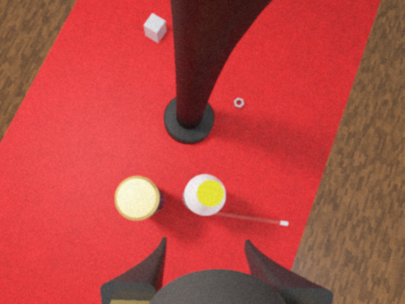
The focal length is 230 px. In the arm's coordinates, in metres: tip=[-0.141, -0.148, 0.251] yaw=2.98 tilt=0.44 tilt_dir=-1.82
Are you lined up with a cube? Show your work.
Cube: pixel (155, 28)
Going straight down, the gripper lands at: (189, 221)
Gap right in the image ≈ -0.070 m
Gap up in the image ≈ 0.340 m
Image right, in the arm's axes = (cos(yaw), sin(yaw)) = (cos(2.98), sin(2.98)) = (-0.987, 0.161)
Image up, in the arm's axes = (-sin(yaw), cos(yaw)) = (-0.161, -0.987)
Move = gap right × image right + gap up × image up = -0.070 × (-0.987, 0.161) + 0.340 × (-0.161, -0.987) = (0.014, -0.347) m
Goal = tip + move = (-0.141, -0.148) + (0.014, -0.347) = (-0.127, -0.495) m
Distance to move = √(0.014² + (-0.347)²) = 0.347 m
Lined up (within 0.02 m)? 0.347 ≥ 0.02, so no
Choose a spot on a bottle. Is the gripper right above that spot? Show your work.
Bottle: pixel (204, 195)
Going straight down, the gripper lands at: (189, 221)
Gap right in the image ≈ 0.007 m
Gap up in the image ≈ 0.041 m
Image right, in the arm's axes = (cos(yaw), sin(yaw)) = (cos(2.98), sin(2.98)) = (-0.987, 0.161)
Image up, in the arm's axes = (-sin(yaw), cos(yaw)) = (-0.161, -0.987)
Move = gap right × image right + gap up × image up = 0.007 × (-0.987, 0.161) + 0.041 × (-0.161, -0.987) = (-0.014, -0.039) m
Goal = tip + move = (-0.141, -0.148) + (-0.014, -0.039) = (-0.155, -0.187) m
Distance to move = √((-0.014)² + (-0.039)²) = 0.041 m
Lined up (within 0.02 m)? 0.041 ≥ 0.02, so no
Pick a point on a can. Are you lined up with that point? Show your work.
Can: pixel (139, 198)
Going straight down, the gripper lands at: (189, 221)
Gap right in the image ≈ -0.068 m
Gap up in the image ≈ 0.037 m
Image right, in the arm's axes = (cos(yaw), sin(yaw)) = (cos(2.98), sin(2.98)) = (-0.987, 0.161)
Image up, in the arm's axes = (-sin(yaw), cos(yaw)) = (-0.161, -0.987)
Move = gap right × image right + gap up × image up = -0.068 × (-0.987, 0.161) + 0.037 × (-0.161, -0.987) = (0.061, -0.047) m
Goal = tip + move = (-0.141, -0.148) + (0.061, -0.047) = (-0.080, -0.195) m
Distance to move = √(0.061² + (-0.047)²) = 0.077 m
Lined up (within 0.02 m)? 0.077 ≥ 0.02, so no
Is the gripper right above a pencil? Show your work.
Pencil: pixel (251, 218)
Going straight down, the gripper lands at: (189, 221)
Gap right in the image ≈ 0.105 m
Gap up in the image ≈ 0.009 m
Image right, in the arm's axes = (cos(yaw), sin(yaw)) = (cos(2.98), sin(2.98)) = (-0.987, 0.161)
Image up, in the arm's axes = (-sin(yaw), cos(yaw)) = (-0.161, -0.987)
Move = gap right × image right + gap up × image up = 0.105 × (-0.987, 0.161) + 0.009 × (-0.161, -0.987) = (-0.105, 0.008) m
Goal = tip + move = (-0.141, -0.148) + (-0.105, 0.008) = (-0.246, -0.140) m
Distance to move = √((-0.105)² + 0.008²) = 0.105 m
Lined up (within 0.02 m)? 0.105 ≥ 0.02, so no
